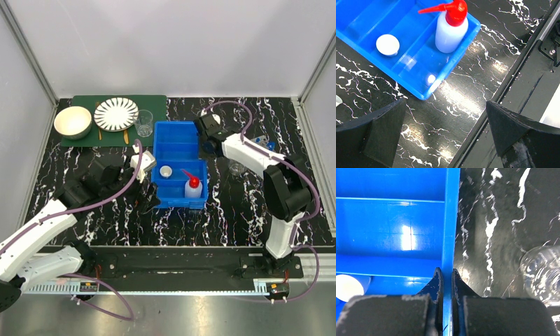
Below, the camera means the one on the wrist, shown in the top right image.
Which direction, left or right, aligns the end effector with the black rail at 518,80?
Confirmed: right.
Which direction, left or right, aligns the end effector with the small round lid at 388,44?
Confirmed: left.
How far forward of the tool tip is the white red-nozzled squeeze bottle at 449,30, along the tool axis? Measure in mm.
Estimated 151mm.
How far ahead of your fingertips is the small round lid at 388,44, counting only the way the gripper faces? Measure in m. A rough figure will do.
0.18m along the approach axis.
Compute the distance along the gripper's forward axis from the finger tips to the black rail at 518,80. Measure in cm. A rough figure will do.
I'd say 17cm.
